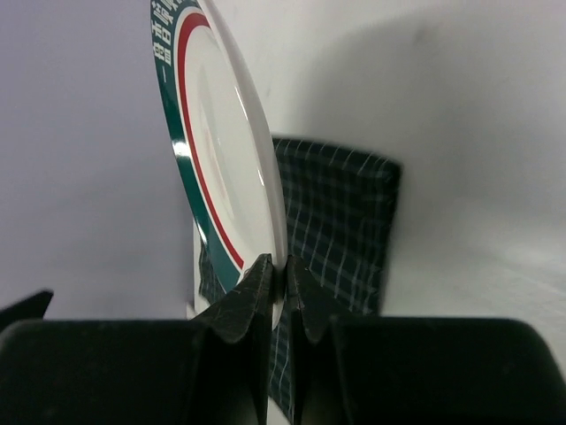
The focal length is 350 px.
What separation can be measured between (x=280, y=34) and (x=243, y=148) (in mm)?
213

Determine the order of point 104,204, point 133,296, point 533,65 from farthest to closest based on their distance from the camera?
point 133,296
point 104,204
point 533,65

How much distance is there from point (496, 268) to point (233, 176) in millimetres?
147

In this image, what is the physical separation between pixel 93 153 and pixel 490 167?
0.606 m

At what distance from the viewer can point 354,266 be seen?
0.259 meters

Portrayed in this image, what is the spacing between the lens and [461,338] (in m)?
0.032

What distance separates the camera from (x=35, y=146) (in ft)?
1.816

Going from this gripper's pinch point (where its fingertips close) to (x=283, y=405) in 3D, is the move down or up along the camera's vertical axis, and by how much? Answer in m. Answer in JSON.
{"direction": "down", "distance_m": 0.193}

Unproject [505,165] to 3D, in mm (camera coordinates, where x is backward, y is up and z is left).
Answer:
(-166, 22, -108)

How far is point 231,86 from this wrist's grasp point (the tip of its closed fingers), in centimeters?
8.2

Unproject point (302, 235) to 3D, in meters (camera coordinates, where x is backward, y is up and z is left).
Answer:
(-0.313, -0.022, -0.021)

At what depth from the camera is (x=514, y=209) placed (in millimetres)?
164

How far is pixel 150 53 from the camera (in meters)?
0.596

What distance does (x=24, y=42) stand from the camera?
0.512 metres

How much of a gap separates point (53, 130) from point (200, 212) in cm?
43.4

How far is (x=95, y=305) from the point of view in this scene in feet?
2.187

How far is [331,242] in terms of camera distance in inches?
11.04

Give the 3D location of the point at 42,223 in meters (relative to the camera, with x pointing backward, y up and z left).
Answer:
(-0.589, -0.021, 0.405)

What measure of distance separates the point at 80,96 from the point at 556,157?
63.1cm

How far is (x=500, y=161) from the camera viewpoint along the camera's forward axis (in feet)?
0.550

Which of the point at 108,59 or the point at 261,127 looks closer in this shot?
the point at 261,127

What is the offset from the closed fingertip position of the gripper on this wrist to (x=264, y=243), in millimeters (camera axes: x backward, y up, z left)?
(-29, 5, 8)

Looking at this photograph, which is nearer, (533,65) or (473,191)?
(533,65)

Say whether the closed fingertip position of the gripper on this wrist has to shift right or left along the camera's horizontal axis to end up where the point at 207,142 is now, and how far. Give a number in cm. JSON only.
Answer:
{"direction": "left", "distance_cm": 4.8}

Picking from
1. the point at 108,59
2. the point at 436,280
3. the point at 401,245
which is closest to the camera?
the point at 436,280

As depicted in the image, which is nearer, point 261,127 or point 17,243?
point 261,127

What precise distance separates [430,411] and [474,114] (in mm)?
184
